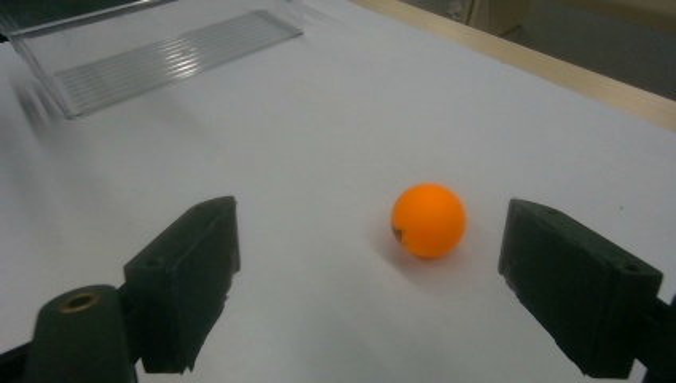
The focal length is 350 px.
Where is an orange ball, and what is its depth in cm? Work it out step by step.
Pixel: (428, 221)
Opposite edges: (402, 193), (455, 246)
Span in pixels = √((455 − 402)² + (246 − 193)²) = 75 px
Real span ≈ 4.0 cm
Distance = focal length × real span / span in pixels = 350 × 4.0 / 75 = 18.7 cm
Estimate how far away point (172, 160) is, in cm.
25.9
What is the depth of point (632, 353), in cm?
6.7
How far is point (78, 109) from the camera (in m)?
0.301
